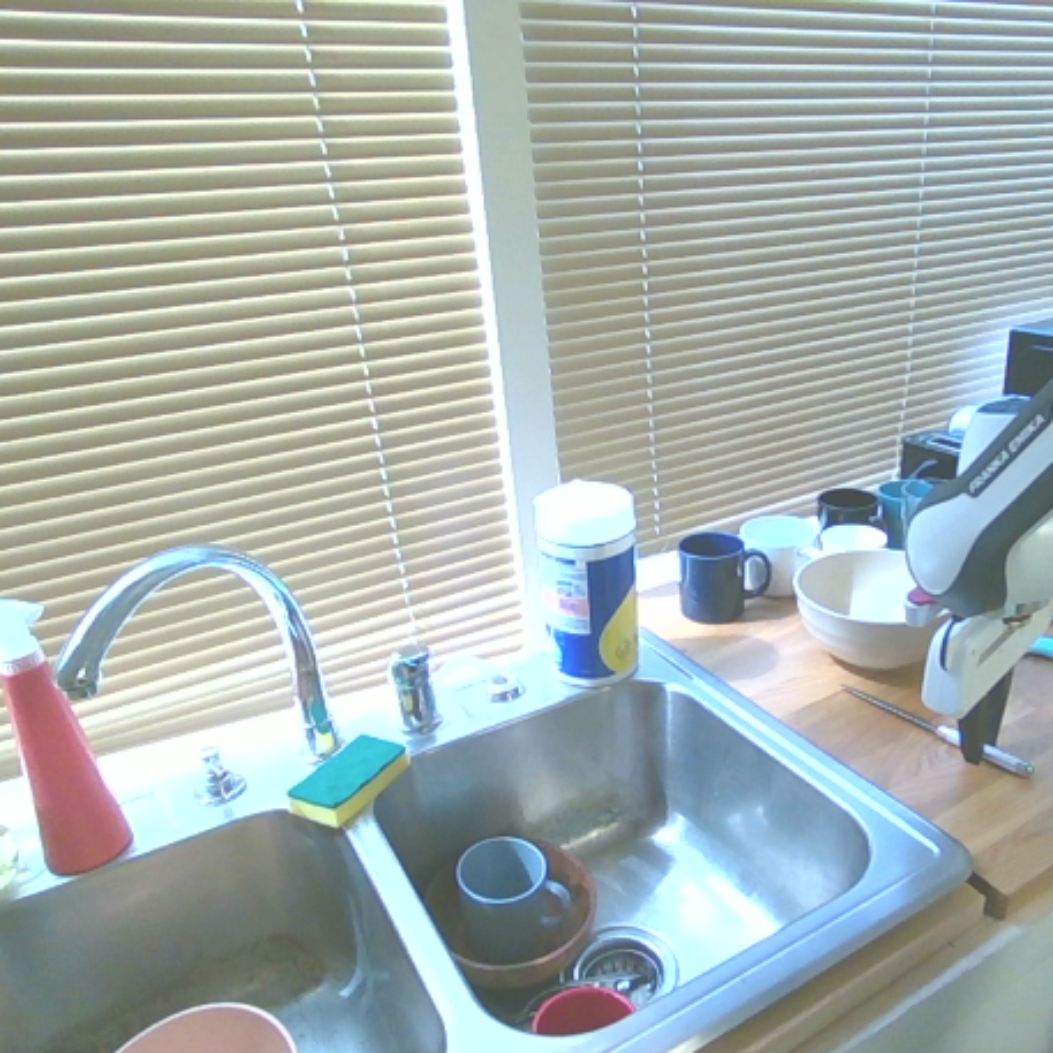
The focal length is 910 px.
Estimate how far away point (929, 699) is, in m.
0.782
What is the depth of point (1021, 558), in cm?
63.1
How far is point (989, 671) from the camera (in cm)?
79.9
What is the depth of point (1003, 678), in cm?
86.4
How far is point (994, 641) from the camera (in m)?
0.797
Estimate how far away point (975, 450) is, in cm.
73.8
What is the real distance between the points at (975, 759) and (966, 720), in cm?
4.6
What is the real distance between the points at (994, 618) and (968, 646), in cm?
4.9
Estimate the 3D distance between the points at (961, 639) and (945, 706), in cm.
6.1
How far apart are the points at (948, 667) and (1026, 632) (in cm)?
13.4
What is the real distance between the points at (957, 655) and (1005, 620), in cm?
7.0
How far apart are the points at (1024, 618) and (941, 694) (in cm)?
10.4
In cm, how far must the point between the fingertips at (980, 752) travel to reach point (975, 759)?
3.6
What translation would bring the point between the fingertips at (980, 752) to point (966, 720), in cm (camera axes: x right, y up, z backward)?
-3.2, 4.0, 5.0
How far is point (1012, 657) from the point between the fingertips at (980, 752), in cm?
11.2
